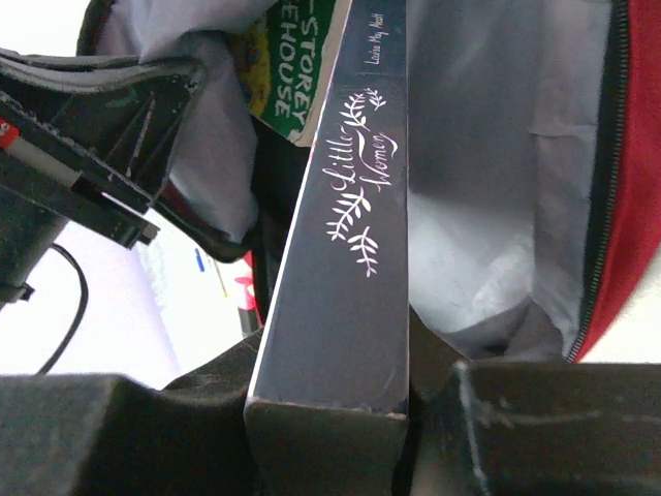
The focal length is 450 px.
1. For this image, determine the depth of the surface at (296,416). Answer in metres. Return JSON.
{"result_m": 0.061}
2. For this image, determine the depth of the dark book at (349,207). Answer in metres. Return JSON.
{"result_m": 0.088}
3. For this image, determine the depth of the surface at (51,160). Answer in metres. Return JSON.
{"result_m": 0.170}
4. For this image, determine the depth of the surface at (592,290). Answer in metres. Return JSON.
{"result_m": 0.190}
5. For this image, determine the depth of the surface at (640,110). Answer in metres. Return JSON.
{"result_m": 0.162}
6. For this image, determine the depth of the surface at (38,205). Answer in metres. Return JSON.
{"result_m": 0.170}
